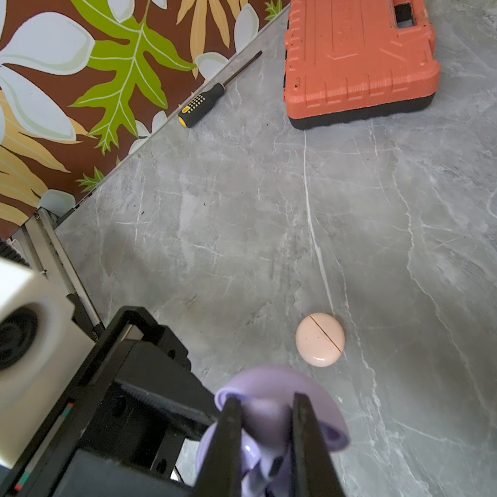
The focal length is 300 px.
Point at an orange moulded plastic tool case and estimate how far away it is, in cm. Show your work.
Location: (356, 44)
Edges: (286, 55), (434, 30)
Apparent span = sqrt((434 - 286)**2 + (55 - 30)**2) = 150 px
Actual span ~ 18.9 cm
Distance = focal length * actual span / apparent span = 300 * 18.9 / 150 = 37.8 cm
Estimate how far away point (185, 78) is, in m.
0.595
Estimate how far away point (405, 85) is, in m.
0.364
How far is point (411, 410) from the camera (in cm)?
27.6
